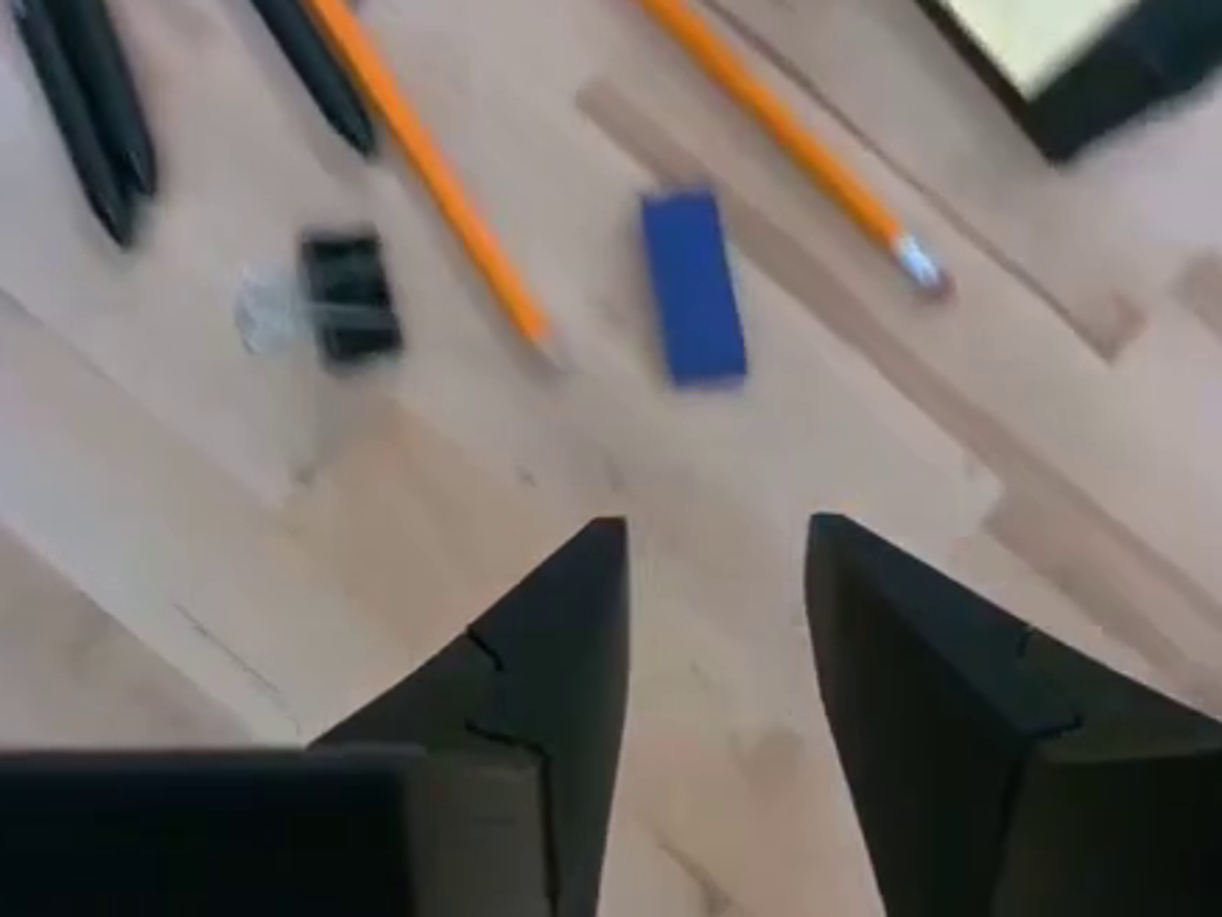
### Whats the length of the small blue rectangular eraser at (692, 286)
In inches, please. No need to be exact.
2 inches

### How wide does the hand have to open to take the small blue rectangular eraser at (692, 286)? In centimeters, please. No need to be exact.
2 centimeters

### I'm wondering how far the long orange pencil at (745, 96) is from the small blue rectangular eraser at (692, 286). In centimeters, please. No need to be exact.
5 centimeters

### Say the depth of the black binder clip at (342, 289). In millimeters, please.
228 millimeters

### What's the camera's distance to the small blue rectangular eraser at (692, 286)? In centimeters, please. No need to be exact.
23 centimeters

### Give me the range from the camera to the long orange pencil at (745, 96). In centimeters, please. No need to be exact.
24 centimeters

